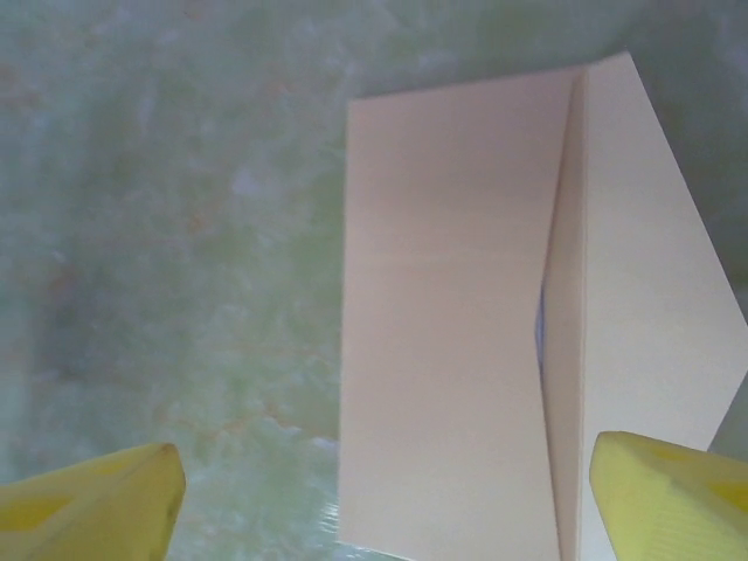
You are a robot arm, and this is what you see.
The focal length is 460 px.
Left or right: where is the envelope relative to the jaws? Tell me briefly. The envelope is positioned to the gripper's right.
Quick check: fingertips to the envelope, along the approach axis, how far (cm)? Use a full sentence. Along where the gripper points, the separation between its tips and the envelope is 12.9 cm.
wrist camera: gripper needs up or down to point at the envelope? Use a full sentence. In the camera picture, the jaws need to travel toward the envelope by going up.
